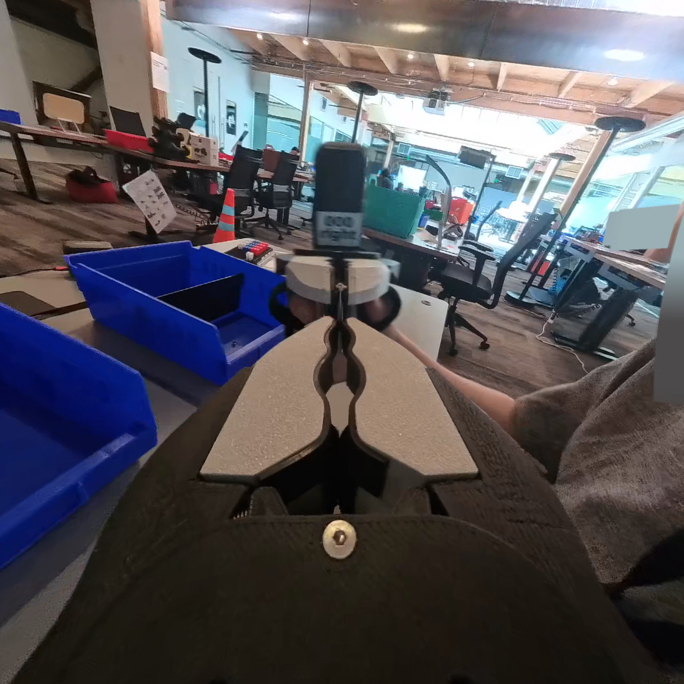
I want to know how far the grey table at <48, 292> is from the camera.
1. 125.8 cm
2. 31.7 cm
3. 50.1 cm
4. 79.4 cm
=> 3
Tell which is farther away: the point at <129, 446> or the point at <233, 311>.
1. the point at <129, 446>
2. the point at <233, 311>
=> 2
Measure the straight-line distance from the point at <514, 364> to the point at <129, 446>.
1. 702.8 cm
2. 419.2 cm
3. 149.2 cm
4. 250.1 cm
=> 4
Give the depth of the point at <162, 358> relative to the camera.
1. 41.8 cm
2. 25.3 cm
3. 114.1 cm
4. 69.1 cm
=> 1
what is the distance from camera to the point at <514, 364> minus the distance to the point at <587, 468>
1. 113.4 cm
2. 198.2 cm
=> 2
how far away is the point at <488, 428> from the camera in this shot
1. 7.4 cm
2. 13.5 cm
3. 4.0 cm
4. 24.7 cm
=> 1
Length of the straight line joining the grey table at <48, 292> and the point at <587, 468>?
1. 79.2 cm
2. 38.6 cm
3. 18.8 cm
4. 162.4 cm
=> 1
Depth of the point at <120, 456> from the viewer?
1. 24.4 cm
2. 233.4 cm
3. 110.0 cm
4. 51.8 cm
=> 1
